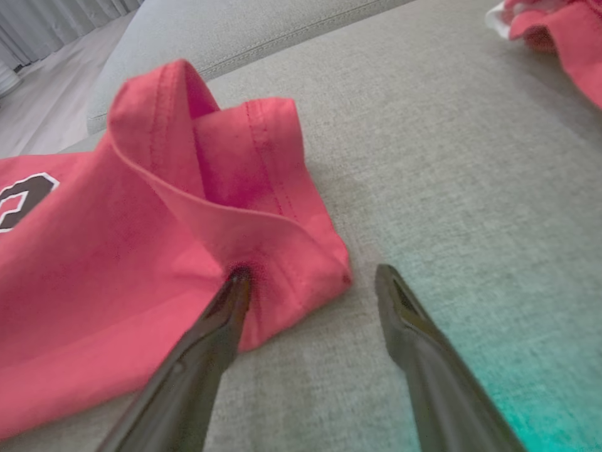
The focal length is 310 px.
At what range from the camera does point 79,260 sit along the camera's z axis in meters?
0.111

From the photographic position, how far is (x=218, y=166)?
0.373 feet

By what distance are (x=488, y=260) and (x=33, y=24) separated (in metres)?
4.026

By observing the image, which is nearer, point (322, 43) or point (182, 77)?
point (182, 77)

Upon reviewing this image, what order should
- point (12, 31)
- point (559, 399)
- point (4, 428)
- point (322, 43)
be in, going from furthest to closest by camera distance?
point (12, 31), point (322, 43), point (4, 428), point (559, 399)

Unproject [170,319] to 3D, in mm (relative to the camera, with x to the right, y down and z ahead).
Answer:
(-46, 33, 108)

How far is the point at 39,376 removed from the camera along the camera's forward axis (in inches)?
4.12

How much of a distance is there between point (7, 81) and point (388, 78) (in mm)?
3393

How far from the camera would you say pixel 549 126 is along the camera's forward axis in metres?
0.118

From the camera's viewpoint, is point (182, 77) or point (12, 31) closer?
point (182, 77)

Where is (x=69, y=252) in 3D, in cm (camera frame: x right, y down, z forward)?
(-8.2, 0.9, 11.0)

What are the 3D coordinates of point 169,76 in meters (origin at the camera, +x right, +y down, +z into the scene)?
(-0.044, -0.049, 0.107)

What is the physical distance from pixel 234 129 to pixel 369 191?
2.16 inches

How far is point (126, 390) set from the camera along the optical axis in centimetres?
9.9

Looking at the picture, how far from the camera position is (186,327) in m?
0.104

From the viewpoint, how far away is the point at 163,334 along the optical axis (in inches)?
4.11

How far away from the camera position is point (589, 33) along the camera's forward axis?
10.5cm

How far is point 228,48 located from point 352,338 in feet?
1.405

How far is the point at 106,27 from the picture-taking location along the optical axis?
9.072ft

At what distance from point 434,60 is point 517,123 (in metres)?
0.071

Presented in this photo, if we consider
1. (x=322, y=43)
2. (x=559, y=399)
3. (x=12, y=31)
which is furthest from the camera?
(x=12, y=31)
